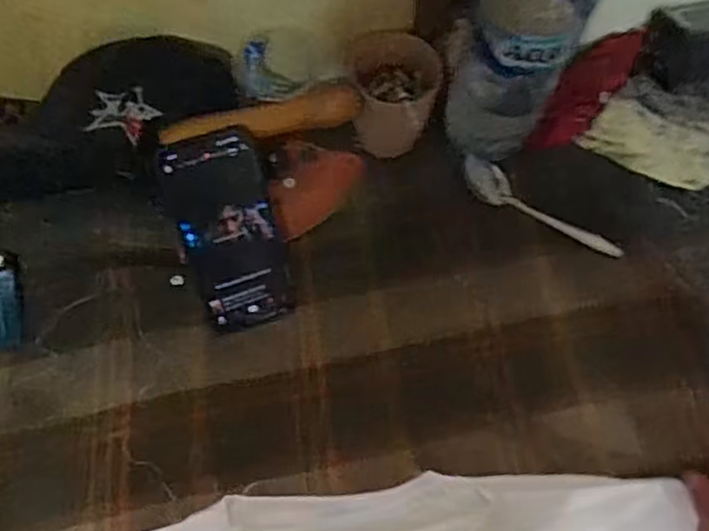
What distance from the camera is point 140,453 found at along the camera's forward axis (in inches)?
21.22

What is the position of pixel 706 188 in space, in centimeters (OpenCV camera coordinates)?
(34.4, -7.5, 66.7)

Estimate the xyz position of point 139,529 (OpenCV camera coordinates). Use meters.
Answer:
(-0.163, 0.200, 0.514)

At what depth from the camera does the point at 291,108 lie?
57.5cm

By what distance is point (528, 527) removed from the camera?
0.500 meters

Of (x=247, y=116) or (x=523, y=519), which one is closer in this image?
(x=523, y=519)

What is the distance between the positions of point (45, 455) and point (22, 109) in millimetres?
286

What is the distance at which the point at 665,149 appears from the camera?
25.21 inches

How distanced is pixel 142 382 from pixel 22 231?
6.68 inches

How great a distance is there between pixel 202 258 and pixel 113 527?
0.737ft

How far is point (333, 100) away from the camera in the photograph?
58.6cm

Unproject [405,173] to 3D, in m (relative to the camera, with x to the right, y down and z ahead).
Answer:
(0.048, -0.088, 0.649)

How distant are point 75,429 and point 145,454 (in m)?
0.061

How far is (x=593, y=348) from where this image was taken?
597 millimetres

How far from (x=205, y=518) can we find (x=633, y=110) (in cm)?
53.0

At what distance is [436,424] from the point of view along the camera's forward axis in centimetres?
58.2

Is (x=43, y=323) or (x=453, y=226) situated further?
(x=453, y=226)

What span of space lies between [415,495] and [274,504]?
0.108 meters

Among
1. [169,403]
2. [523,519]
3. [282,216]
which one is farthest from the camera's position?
[282,216]

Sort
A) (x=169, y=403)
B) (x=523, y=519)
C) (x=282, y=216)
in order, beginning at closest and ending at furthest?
(x=523, y=519) → (x=169, y=403) → (x=282, y=216)

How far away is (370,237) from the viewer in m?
0.636

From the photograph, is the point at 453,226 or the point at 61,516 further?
the point at 453,226

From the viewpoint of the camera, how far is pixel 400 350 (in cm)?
59.9
